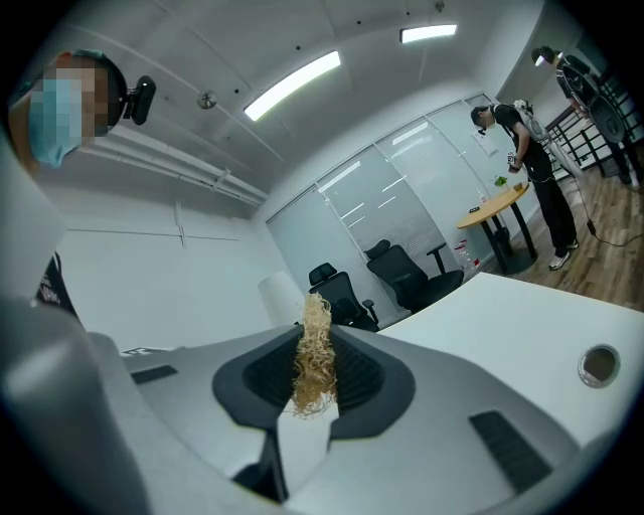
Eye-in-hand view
### How far off is the spot at pixel column 442, row 188 from whoever took this picture?
A. 2.9 meters B. 1.7 meters
B

### How far is the spot at pixel column 271, row 183 from me, looking through this camera?
A. 1.4 meters B. 2.5 meters
B

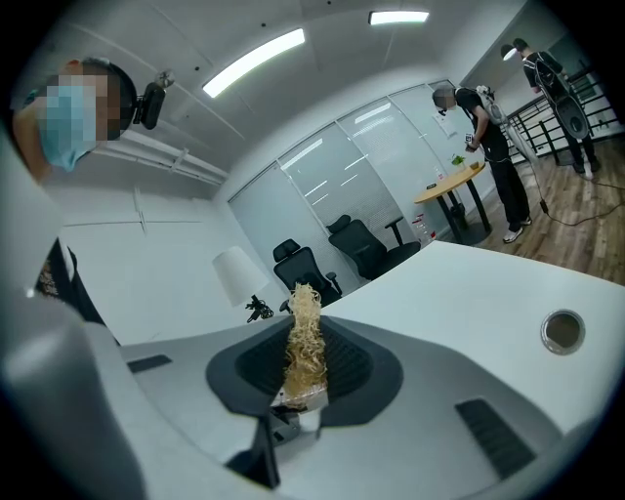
### How far off is the spot at pixel column 188, row 248 from whoever took this picture?
A. 1.5 meters B. 0.6 meters C. 0.9 meters
A

### How far is the spot at pixel column 384, row 114 from me, looking through this camera?
A. 1.7 meters B. 3.4 meters C. 13.7 meters D. 6.9 meters
A

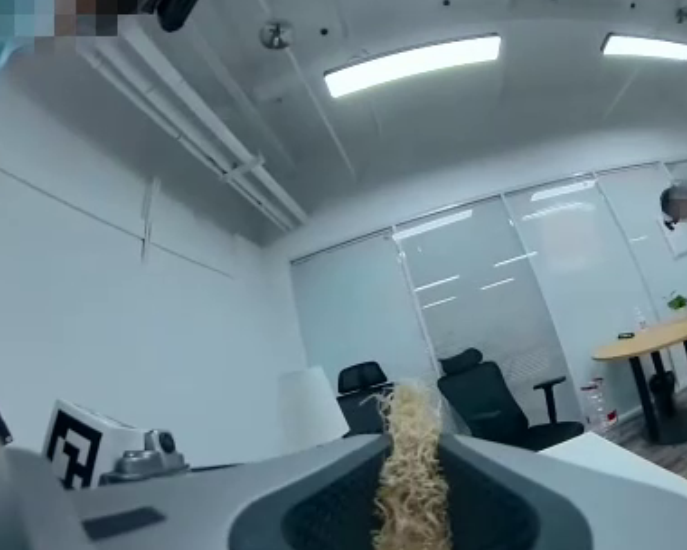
### How far off is the spot at pixel column 284, row 203 from whoever took this picture?
A. 2.6 meters B. 3.8 meters
A

### How far is the spot at pixel column 626, row 303 from me, looking through this camera?
A. 3.0 meters B. 0.8 meters C. 1.5 meters D. 6.0 meters
C

